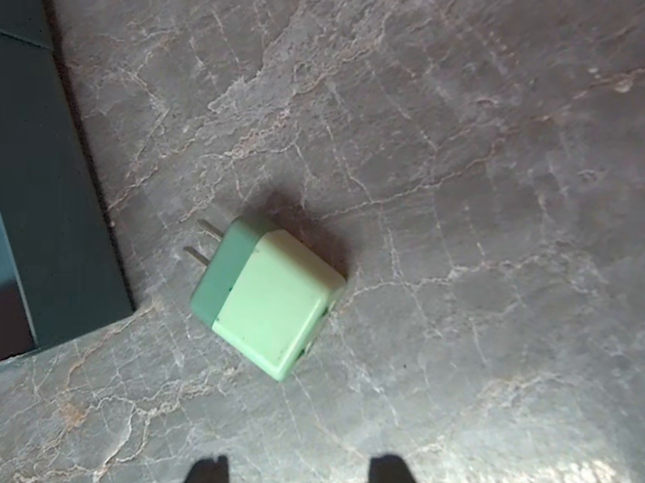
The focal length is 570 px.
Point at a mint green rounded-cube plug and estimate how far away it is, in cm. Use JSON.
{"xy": [268, 292], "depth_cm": 20.7}
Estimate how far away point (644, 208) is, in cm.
18.9
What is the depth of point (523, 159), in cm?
20.3
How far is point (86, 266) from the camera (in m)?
0.238
